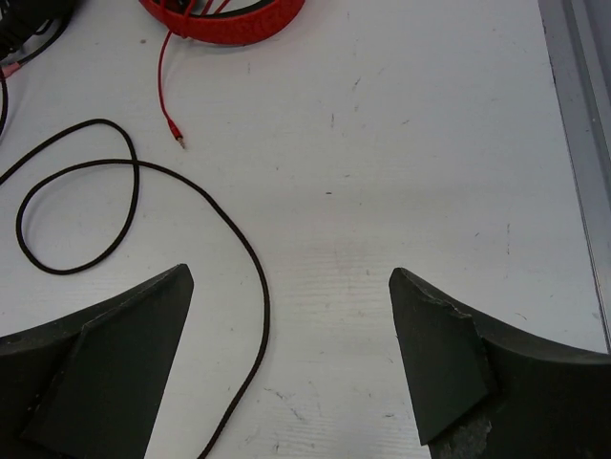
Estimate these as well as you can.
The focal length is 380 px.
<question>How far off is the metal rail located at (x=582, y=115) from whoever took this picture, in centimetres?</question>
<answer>30.4 centimetres.</answer>
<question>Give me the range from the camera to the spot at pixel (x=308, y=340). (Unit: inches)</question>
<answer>11.1 inches.</answer>
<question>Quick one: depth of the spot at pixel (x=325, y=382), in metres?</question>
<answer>0.272 metres.</answer>
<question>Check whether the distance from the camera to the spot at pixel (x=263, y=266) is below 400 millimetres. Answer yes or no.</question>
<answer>Yes.</answer>
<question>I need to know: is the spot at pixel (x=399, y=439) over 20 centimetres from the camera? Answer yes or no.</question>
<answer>Yes.</answer>
